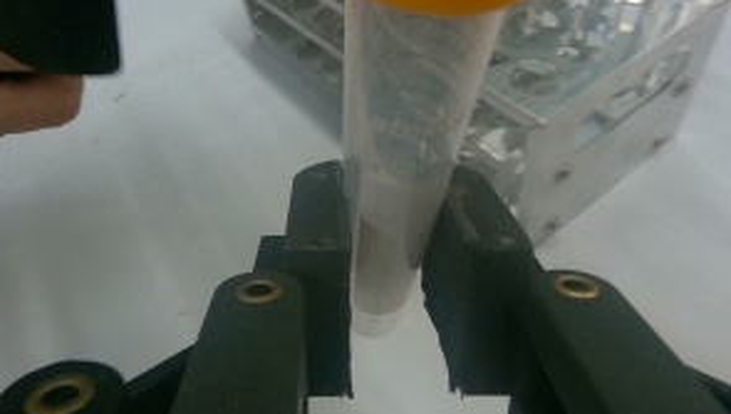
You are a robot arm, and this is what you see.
Judging by eye, the spot at (154, 149) is 30.7 cm from the camera.
The direct distance between the spot at (558, 249) and the spot at (154, 149) works out to 22.3 cm.
The z-distance from the camera to the spot at (563, 204) is 22.1 cm.
Seen from the camera, the spot at (241, 43) lies at a depth of 36.2 cm.
In this image, the depth of the spot at (459, 412) is roughly 19.2 cm.
